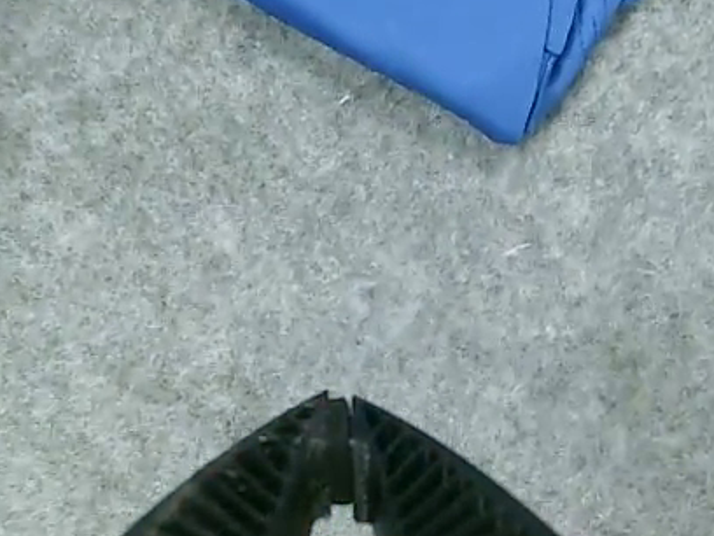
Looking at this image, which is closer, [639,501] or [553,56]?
[553,56]

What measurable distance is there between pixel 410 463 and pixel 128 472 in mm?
170

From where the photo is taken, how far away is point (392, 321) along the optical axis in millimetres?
257

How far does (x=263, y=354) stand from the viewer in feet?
0.84

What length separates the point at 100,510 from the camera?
10.26 inches

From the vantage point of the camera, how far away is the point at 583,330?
0.862 feet

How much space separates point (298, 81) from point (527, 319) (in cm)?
10.5

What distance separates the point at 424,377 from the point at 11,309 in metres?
0.13

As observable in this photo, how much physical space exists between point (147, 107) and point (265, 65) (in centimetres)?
3.7

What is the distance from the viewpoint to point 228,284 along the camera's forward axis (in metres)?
0.25

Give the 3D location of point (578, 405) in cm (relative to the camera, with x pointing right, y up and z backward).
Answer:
(7.6, -4.7, -26.7)

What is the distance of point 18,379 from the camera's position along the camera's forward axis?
25.2cm

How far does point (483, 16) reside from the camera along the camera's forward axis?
0.749 ft

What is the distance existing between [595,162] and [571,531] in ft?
0.42

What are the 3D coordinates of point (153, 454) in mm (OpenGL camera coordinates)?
(-66, -60, -259)

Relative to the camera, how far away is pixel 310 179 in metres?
0.25

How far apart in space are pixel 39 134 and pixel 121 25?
0.04m

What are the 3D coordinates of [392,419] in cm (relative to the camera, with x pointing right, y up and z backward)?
(0.6, -2.5, -12.7)

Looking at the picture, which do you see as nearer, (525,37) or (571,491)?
(525,37)

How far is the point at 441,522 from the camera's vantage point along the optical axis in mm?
102
